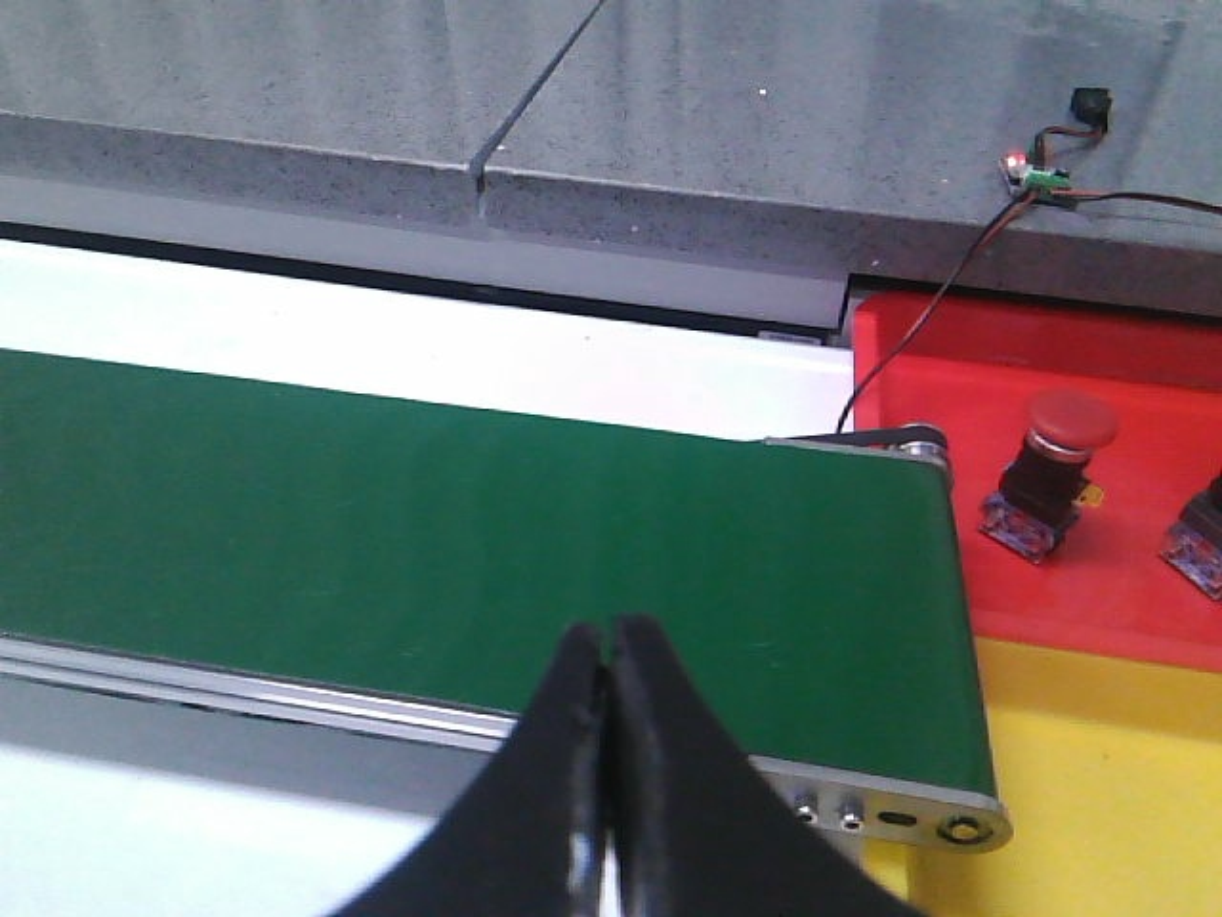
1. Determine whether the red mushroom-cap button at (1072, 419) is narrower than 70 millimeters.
yes
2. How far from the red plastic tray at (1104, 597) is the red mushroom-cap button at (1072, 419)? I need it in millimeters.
88 millimeters
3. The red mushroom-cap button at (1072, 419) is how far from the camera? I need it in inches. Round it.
16 inches
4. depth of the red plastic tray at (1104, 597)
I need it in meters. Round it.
0.43 meters
